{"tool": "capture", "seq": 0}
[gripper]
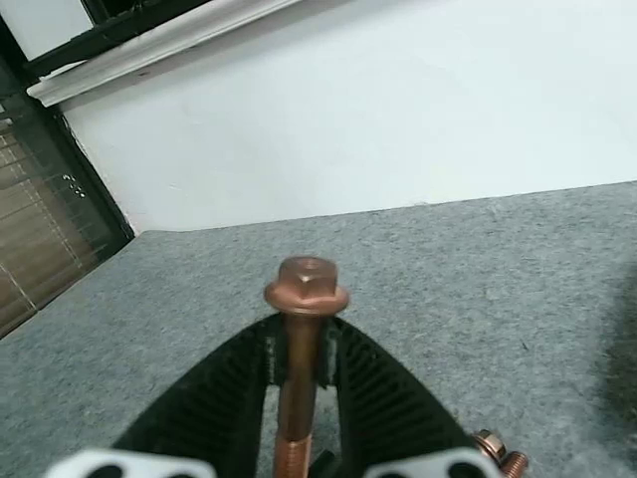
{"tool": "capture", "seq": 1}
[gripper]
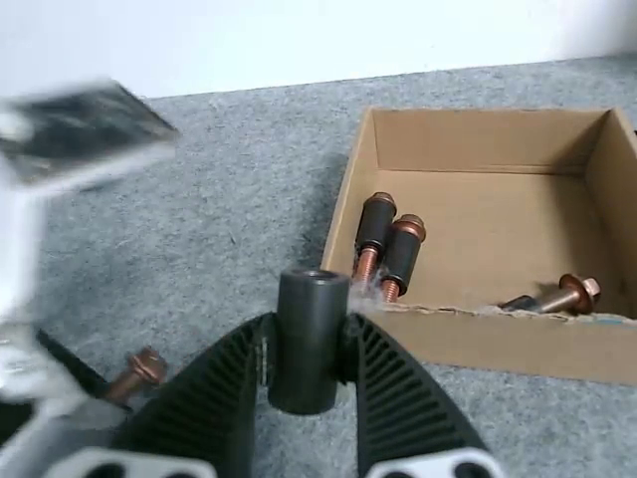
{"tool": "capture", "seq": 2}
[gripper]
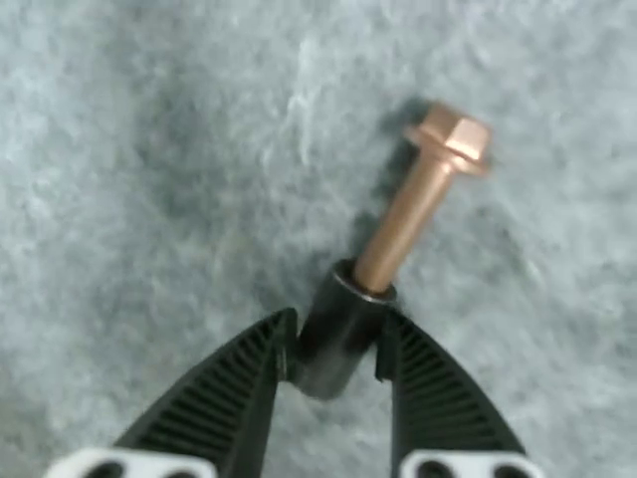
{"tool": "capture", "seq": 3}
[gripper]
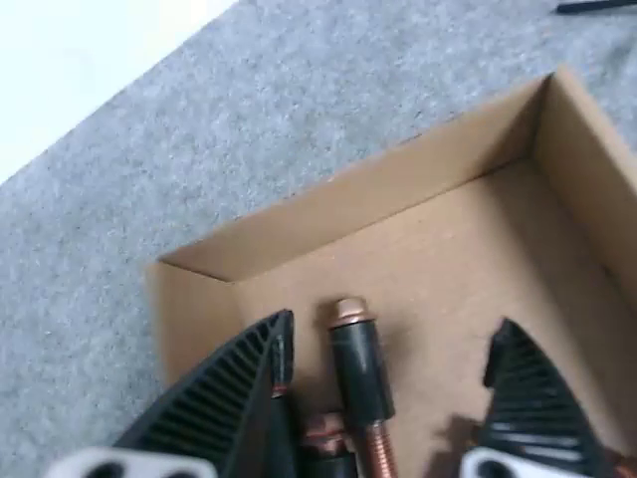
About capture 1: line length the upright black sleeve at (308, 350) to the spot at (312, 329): 0.006m.
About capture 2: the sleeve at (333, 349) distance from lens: 0.111m.
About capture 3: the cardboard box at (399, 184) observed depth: 0.165m.
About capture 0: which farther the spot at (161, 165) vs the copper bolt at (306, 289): The spot at (161, 165).
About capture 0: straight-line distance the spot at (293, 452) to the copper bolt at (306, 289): 0.046m.
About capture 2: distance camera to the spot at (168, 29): 0.117m.
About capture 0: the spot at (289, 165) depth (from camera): 0.564m.
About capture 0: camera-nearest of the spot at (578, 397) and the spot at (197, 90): The spot at (578, 397).
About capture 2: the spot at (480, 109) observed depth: 0.098m.
